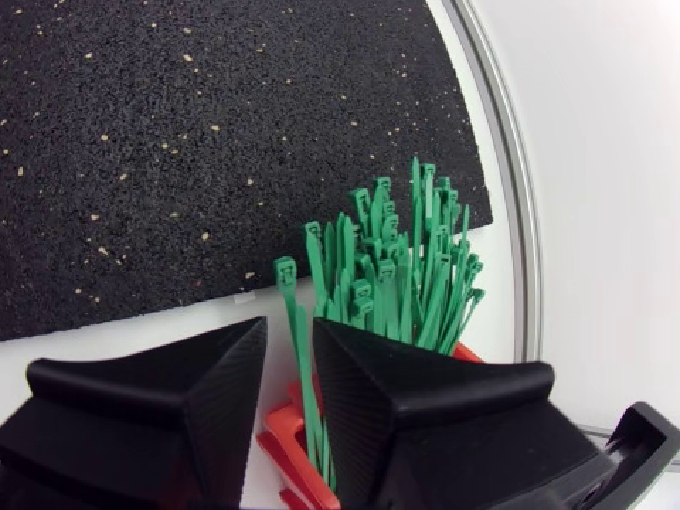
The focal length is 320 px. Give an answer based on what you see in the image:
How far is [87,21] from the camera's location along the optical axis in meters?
0.126

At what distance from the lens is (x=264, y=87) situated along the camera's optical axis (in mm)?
206

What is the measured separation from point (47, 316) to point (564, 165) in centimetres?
57.9

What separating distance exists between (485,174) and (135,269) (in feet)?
1.343

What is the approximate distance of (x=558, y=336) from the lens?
0.420 m

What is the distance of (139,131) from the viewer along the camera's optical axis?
0.159 m

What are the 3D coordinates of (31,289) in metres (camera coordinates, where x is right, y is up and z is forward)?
(-0.175, -0.024, 0.121)

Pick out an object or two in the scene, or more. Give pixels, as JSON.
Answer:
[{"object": "green cable ties", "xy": [403, 262]}]

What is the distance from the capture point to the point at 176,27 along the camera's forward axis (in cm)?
16.6

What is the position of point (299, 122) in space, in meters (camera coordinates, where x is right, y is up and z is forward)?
(-0.028, 0.098, 0.222)

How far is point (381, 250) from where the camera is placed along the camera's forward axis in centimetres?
14.6

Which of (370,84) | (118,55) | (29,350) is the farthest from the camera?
(370,84)

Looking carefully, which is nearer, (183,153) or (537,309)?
(183,153)

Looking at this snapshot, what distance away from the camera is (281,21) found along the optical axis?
0.213 metres

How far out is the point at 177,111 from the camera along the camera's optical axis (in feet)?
0.564

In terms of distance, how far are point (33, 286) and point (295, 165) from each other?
0.193m

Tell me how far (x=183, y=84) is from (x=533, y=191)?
18.12 inches
